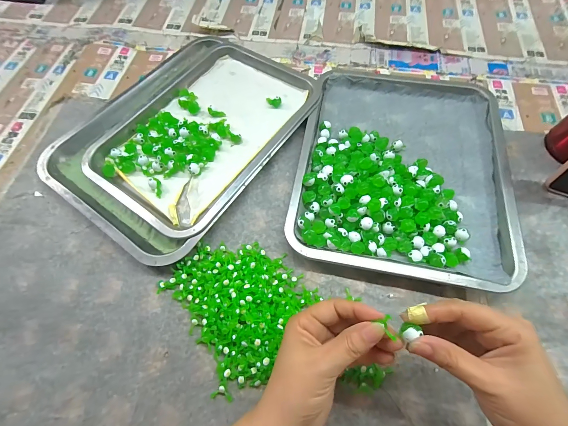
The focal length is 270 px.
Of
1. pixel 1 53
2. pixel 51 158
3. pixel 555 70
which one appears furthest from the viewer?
pixel 1 53

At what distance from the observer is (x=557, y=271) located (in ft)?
1.003

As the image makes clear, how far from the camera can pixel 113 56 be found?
48.1 cm

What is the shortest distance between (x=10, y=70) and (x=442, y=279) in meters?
0.747

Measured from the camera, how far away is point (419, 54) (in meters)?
0.468

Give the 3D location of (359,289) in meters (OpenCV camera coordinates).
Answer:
(0.085, 0.086, 0.305)

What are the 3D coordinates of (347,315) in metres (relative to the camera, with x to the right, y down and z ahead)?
(0.051, 0.081, 0.215)

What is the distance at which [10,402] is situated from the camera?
26.4cm

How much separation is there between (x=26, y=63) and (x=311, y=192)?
0.565m

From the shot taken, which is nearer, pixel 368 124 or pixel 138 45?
pixel 368 124

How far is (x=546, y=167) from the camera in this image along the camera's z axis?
0.364 metres

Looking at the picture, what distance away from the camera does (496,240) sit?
315mm

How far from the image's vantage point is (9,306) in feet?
1.001

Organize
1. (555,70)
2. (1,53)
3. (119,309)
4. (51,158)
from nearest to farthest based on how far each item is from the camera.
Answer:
(119,309) → (51,158) → (555,70) → (1,53)

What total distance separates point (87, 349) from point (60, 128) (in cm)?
33.4

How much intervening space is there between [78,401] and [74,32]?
61.4cm

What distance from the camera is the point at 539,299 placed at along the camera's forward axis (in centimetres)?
29.6

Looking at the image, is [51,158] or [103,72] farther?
[103,72]

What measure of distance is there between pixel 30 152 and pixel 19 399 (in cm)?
32.3

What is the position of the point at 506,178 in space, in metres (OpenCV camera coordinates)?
(0.278, -0.043, 0.338)

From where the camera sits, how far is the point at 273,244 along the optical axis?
0.331 m

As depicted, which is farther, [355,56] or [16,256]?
[355,56]

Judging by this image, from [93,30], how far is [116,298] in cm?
51.3
